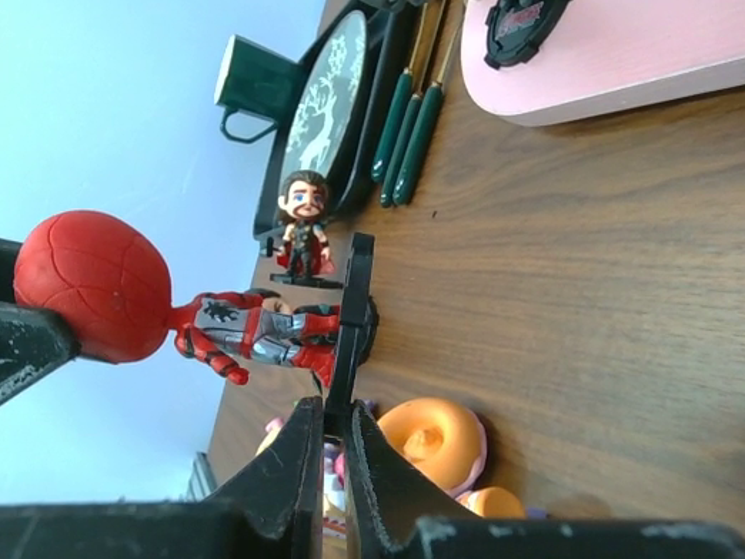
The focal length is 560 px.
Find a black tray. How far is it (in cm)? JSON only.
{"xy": [390, 30], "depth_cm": 43.8}
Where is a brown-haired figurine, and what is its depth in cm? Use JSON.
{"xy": [304, 254], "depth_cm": 47.1}
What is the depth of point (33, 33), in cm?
69.3
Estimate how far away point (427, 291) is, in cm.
34.8
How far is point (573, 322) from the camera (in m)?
0.23
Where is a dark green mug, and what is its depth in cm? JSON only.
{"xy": [260, 83], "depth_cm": 66.5}
